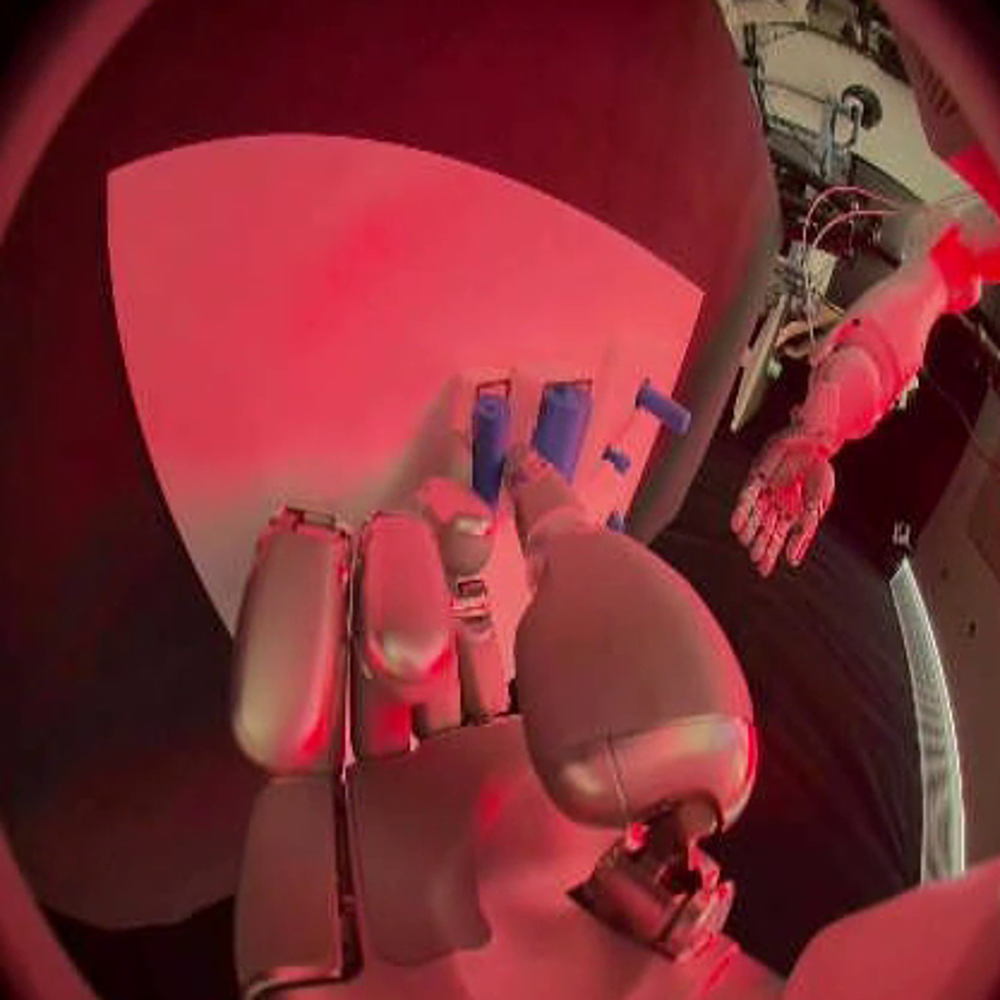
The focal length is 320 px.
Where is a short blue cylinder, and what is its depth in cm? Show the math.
Pixel: (564, 416)
Endpoints: (538, 423), (583, 433)
Size in the image = √((583 - 538)² + (433 - 423)²) = 46 px
Physical size ≈ 2.2 cm
Distance = focal length · physical size / size in the image = 320 · 2.2 / 46 = 15.3 cm
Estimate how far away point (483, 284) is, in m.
0.110
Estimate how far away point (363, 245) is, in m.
0.076
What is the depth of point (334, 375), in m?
0.091
